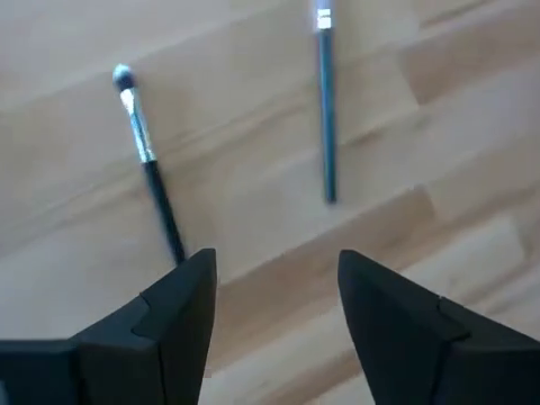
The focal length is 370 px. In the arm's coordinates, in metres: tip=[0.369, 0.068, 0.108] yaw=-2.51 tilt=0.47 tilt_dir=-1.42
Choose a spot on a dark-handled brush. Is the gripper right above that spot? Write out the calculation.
Dark-handled brush: at (124, 79)
Where the gripper would land: (228, 251)
Gap right in the image ≈ -0.057 m
Gap up in the image ≈ 0.091 m
Image right, in the arm's axes = (cos(yaw), sin(yaw)) = (cos(-2.51), sin(-2.51)) = (-0.807, -0.590)
Image up, in the arm's axes = (-sin(yaw), cos(yaw)) = (0.590, -0.807)
Move = gap right * image right + gap up * image up = -0.057 * (-0.807, -0.590) + 0.091 * (0.590, -0.807) = (0.100, -0.040) m
Target = tip + move = (0.369, 0.068) + (0.100, -0.040) = (0.469, 0.028) m
Length of the move = sqrt(0.100^2 + (-0.040)^2) = 0.108 m
Lined up (within 0.02 m)? 0.108 >= 0.02, so no
